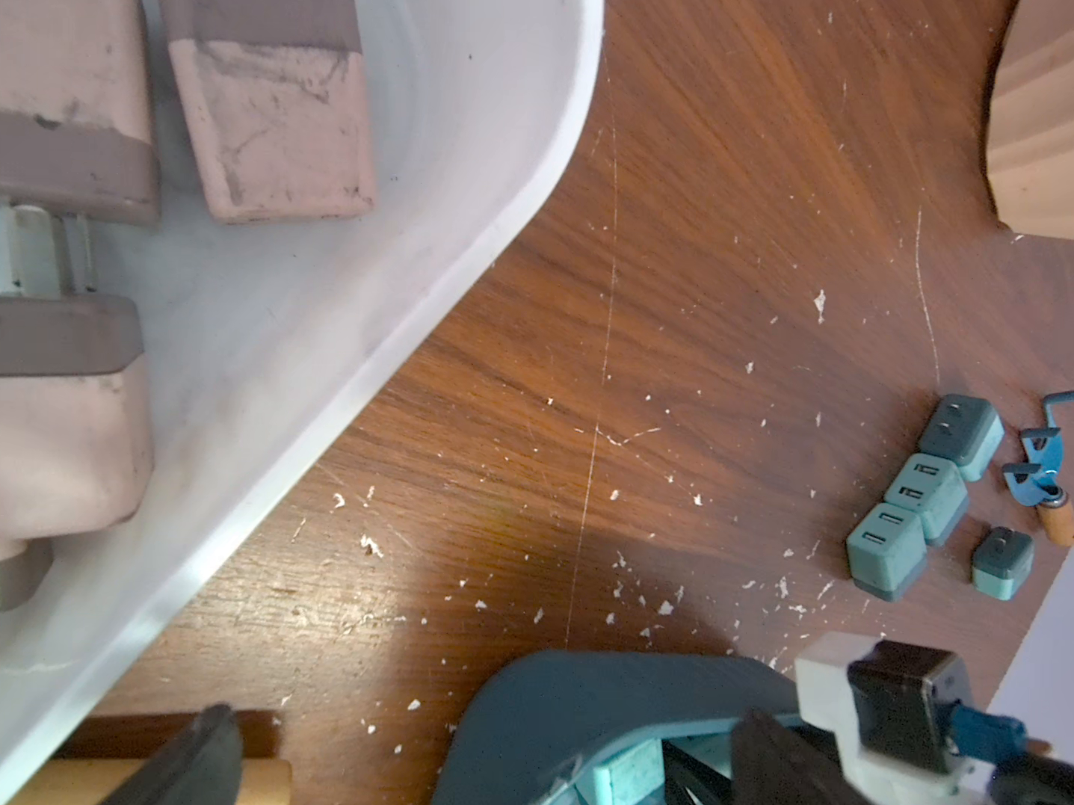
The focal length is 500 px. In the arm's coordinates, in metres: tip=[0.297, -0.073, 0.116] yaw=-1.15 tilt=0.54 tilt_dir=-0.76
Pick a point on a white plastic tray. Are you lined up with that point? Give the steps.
White plastic tray: pixel (237, 377)
Going straight down, the gripper lands at: (348, 506)
Gap right in the image ≈ -0.031 m
Gap up in the image ≈ 0.047 m
Image right, in the arm's axes = (cos(yaw), sin(yaw)) = (cos(-1.15), sin(-1.15)) = (0.408, -0.913)
Image up, in the arm's axes = (-sin(yaw), cos(yaw)) = (0.913, 0.408)
Move = gap right × image right + gap up × image up = -0.031 × (0.408, -0.913) + 0.047 × (0.913, 0.408) = (0.030, 0.047) m
Goal = tip + move = (0.297, -0.073) + (0.030, 0.047) = (0.327, -0.026) m
Length of the move = √(0.030² + 0.047²) = 0.056 m
Lined up (within 0.02 m)? 0.056 ≥ 0.02, so no
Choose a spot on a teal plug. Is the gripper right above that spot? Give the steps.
Teal plug: pixel (930, 489)
Going straight down, the gripper lands at: (348, 506)
Gap right in the image ≈ 0.354 m
Gap up in the image ≈ -0.054 m (measured parallel to the ground, though from here the point appears above the landing spot)
Image right, in the arm's axes = (cos(yaw), sin(yaw)) = (cos(-1.15), sin(-1.15)) = (0.408, -0.913)
Image up, in the arm's axes = (-sin(yaw), cos(yaw)) = (0.913, 0.408)
Move = gap right × image right + gap up × image up = 0.354 × (0.408, -0.913) + (-0.054) × (0.913, 0.408) = (0.095, -0.345) m
Goal = tip + move = (0.297, -0.073) + (0.095, -0.345) = (0.392, -0.418) m
Length of the move = √(0.095² + (-0.345)²) = 0.358 m
Lined up (within 0.02 m)? 0.358 ≥ 0.02, so no
